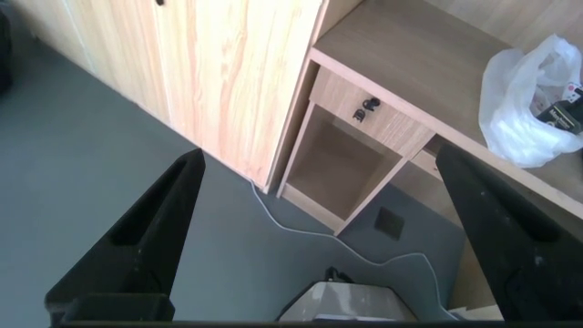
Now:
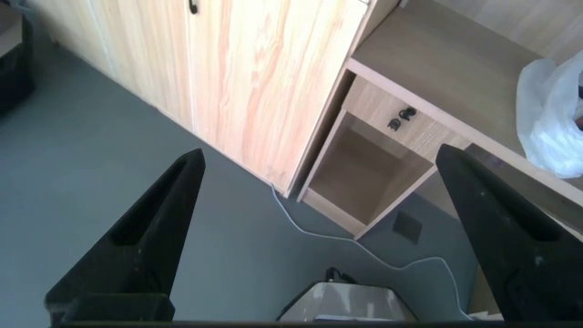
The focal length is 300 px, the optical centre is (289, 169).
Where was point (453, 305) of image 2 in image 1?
[433, 301]
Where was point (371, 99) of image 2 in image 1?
[336, 90]
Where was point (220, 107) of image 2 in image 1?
[195, 101]
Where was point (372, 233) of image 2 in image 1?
[353, 229]
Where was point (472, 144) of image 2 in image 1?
[436, 134]
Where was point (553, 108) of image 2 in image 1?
[512, 97]
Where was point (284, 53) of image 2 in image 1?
[249, 44]
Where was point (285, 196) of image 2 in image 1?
[265, 192]
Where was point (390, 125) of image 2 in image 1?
[355, 116]
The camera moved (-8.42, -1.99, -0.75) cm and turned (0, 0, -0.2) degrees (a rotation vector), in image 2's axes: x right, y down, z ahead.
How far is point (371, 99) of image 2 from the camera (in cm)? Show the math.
Match in image 1: (336, 90)
Lens distortion: small
With the camera's turn undone = (336, 90) rotated by (0, 0, 0.2) degrees = (336, 90)
Shift in x = 336 - 371 = -35 px
Pixels from centre = 336 - 289 = 47 px
Depth = (focal length × move right - pixels from centre × move ahead) / shift = (300 × (-8.42) - 47 × (-0.75)) / (-35) = (-2526 - (-35.25)) / (-35) = -2490.75 / (-35) = 71.2 cm
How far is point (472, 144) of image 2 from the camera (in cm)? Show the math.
Match in image 1: (436, 134)
Lens distortion: small
With the camera's turn undone = (436, 134) rotated by (0, 0, 0.2) degrees = (436, 135)
Shift in x = 436 - 472 = -36 px
Pixels from centre = 436 - 289 = 147 px
Depth = (focal length × move right - pixels from centre × move ahead) / shift = (300 × (-8.42) - 147 × (-0.75)) / (-36) = (-2526 - (-110.25)) / (-36) = -2415.75 / (-36) = 67.1 cm
